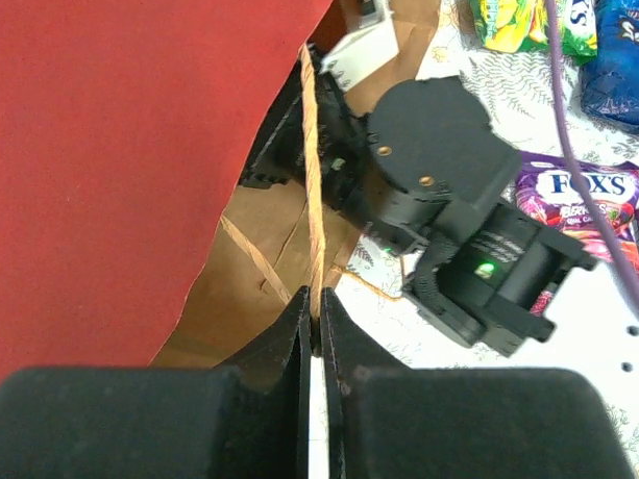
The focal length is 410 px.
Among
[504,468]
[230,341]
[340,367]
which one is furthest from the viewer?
[230,341]

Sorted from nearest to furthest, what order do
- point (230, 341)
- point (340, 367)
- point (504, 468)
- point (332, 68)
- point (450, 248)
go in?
point (504, 468), point (340, 367), point (450, 248), point (332, 68), point (230, 341)

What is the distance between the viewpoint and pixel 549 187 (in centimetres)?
39.1

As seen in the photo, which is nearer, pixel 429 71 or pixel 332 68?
pixel 332 68

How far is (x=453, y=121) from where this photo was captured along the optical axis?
17.1 centimetres

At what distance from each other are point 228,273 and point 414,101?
227mm

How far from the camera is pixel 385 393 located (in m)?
0.033

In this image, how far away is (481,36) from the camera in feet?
1.331

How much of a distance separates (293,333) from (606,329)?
0.441 metres

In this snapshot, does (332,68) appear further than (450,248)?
Yes

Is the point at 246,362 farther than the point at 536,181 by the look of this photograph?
No

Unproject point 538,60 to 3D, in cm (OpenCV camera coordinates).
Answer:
(23.7, -19.4, 43.3)

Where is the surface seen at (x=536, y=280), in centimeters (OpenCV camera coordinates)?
(11.6, 2.2, 21.4)

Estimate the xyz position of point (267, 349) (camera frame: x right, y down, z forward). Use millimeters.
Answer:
(-11, 24, 88)

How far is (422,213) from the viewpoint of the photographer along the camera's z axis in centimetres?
19.3

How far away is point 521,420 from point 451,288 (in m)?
0.202

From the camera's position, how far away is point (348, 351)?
0.087 meters

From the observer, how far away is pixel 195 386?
0.033 m

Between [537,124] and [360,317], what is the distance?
0.279m

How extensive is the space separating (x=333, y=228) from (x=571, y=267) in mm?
203

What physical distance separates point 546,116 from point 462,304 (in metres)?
0.311

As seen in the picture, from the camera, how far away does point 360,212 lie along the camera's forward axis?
24.8cm

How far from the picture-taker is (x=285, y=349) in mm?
88
